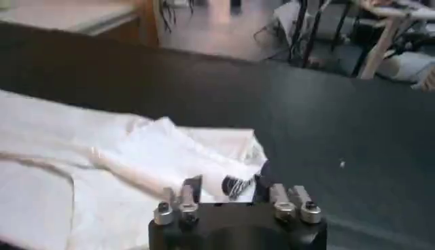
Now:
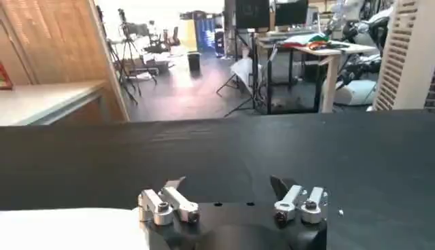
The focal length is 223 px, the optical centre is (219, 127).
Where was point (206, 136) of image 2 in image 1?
[239, 76]
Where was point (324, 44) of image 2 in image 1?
[389, 1]
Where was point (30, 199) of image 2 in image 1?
[85, 98]
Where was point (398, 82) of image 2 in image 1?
out of view
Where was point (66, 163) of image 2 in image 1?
[112, 75]
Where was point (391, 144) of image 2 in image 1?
[416, 123]
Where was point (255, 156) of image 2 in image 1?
[280, 104]
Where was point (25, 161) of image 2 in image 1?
[77, 66]
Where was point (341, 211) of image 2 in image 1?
[343, 165]
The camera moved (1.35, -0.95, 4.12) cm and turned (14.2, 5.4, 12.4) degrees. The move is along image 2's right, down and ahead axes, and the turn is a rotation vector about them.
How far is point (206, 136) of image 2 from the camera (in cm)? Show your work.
Match in image 1: (239, 76)
Lens distortion: small
With the camera's turn undone = (239, 76) rotated by (-14.2, -5.4, -12.4) degrees = (213, 131)
Disparity in x = 213 - 206 = 7 px, too small to triangulate
Depth ≈ 51.2 cm
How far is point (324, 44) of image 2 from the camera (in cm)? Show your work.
Match in image 1: (389, 1)
Lens distortion: small
With the camera's turn undone = (389, 1) rotated by (-14.2, -5.4, -12.4) degrees = (322, 45)
Disparity in x = 322 - 324 = -2 px, too small to triangulate
Depth ≈ 156.3 cm
